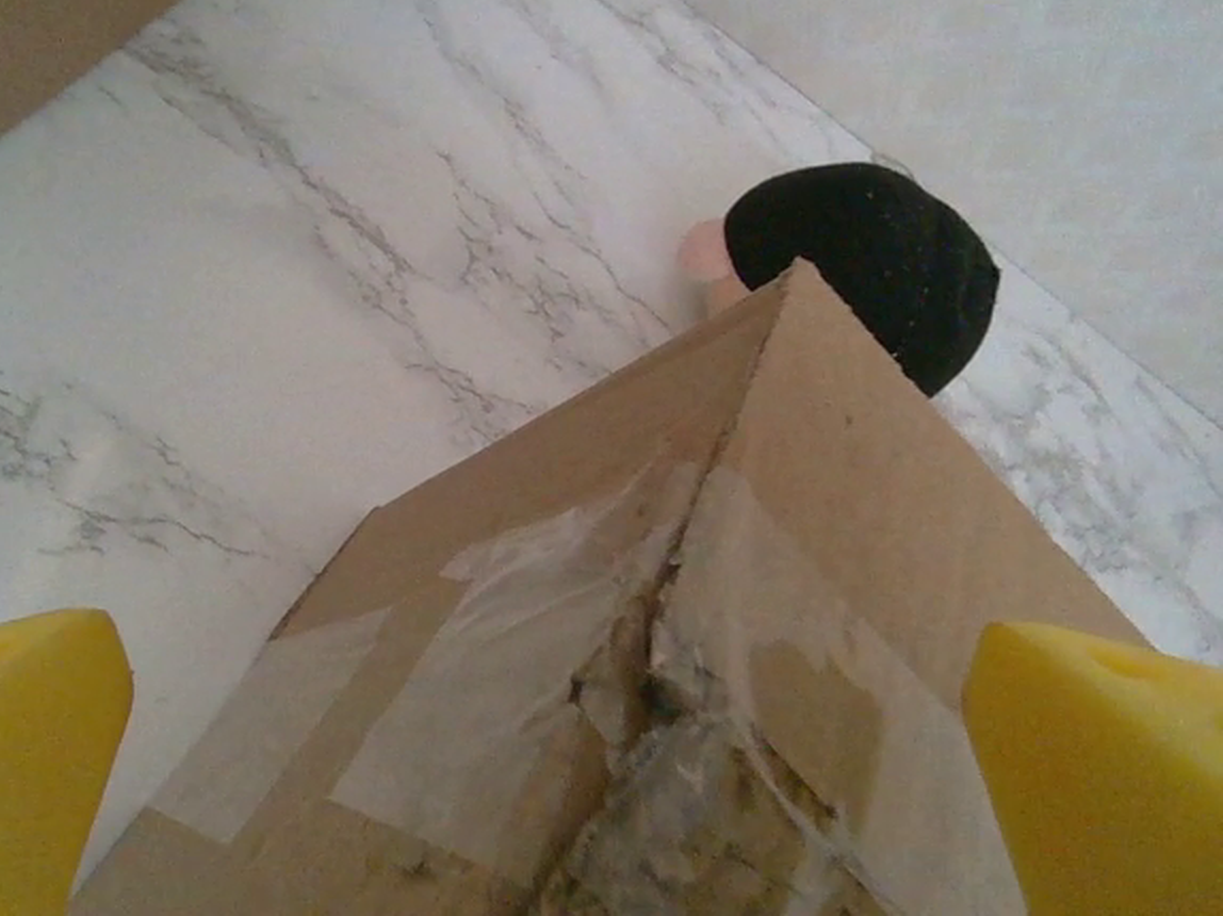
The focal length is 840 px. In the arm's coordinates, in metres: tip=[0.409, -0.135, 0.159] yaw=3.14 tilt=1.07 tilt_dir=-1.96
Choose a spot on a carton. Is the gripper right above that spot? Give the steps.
Carton: pixel (719, 723)
Where the gripper would land: (475, 674)
Error right in the picture ~ 0.005 m
Error up in the picture ~ -0.007 m
Picture right, in the arm's axes = (cos(yaw), sin(yaw)) = (cos(3.14), sin(3.14)) = (-1.000, 0.002)
Picture up, in the arm's axes = (-sin(yaw), cos(yaw)) = (-0.002, -1.000)
Move = error right * picture right + error up * picture up = 0.005 * (-1.000, 0.002) + (-0.007) * (-0.002, -1.000) = (-0.005, 0.007) m
New position = tip + move = (0.409, -0.135) + (-0.005, 0.007) = (0.404, -0.128) m
Length of the move = sqrt((-0.005)**2 + 0.007**2) = 0.009 m
Lined up (within 0.02 m)? 0.009 < 0.02, so yes
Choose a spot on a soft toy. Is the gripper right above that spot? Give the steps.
Soft toy: pixel (908, 265)
Where the gripper would land: (475, 674)
Error right in the picture ~ 0.185 m
Error up in the picture ~ 0.153 m
Picture right, in the arm's axes = (cos(yaw), sin(yaw)) = (cos(3.14), sin(3.14)) = (-1.000, 0.002)
Picture up, in the arm's axes = (-sin(yaw), cos(yaw)) = (-0.002, -1.000)
Move = error right * picture right + error up * picture up = 0.185 * (-1.000, 0.002) + 0.153 * (-0.002, -1.000) = (-0.185, -0.153) m
New position = tip + move = (0.409, -0.135) + (-0.185, -0.153) = (0.224, -0.288) m
Length of the move = sqrt((-0.185)**2 + (-0.153)**2) = 0.240 m
Lined up (within 0.02 m)? 0.240 >= 0.02, so no
